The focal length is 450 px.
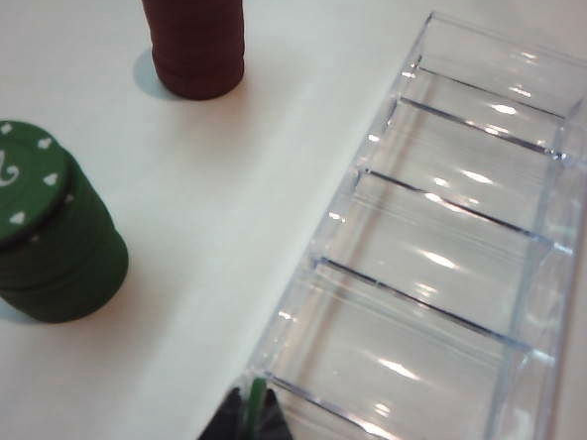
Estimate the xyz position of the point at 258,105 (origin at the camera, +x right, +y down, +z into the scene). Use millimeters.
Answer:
(-16, -51, 200)

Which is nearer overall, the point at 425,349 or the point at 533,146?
the point at 425,349

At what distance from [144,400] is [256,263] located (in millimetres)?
57

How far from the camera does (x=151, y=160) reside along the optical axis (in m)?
0.182

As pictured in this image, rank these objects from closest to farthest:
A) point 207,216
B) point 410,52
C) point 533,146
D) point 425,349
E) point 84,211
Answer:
point 84,211 → point 425,349 → point 207,216 → point 533,146 → point 410,52

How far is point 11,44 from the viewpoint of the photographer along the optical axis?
212mm

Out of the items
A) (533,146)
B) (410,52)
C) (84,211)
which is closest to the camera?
(84,211)

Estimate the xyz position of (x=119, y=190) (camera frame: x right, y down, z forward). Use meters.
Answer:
(-0.067, -0.011, 0.174)

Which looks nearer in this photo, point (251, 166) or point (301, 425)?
point (301, 425)

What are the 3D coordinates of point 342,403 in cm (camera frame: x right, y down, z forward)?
(1.5, 5.7, 13.9)

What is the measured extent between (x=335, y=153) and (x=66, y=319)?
11.7 cm

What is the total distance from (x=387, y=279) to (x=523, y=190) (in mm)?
72

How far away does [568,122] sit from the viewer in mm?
203

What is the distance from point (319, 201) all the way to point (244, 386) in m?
0.074

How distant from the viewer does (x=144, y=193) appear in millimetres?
174

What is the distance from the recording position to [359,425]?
0.447 feet

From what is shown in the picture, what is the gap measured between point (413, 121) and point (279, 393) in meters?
0.128

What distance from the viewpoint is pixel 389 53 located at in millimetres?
221

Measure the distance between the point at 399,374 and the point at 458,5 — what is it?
198 millimetres

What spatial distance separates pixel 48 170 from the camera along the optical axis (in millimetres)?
115

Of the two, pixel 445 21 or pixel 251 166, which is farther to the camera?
pixel 445 21

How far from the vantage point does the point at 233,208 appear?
173 millimetres

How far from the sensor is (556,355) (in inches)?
5.89
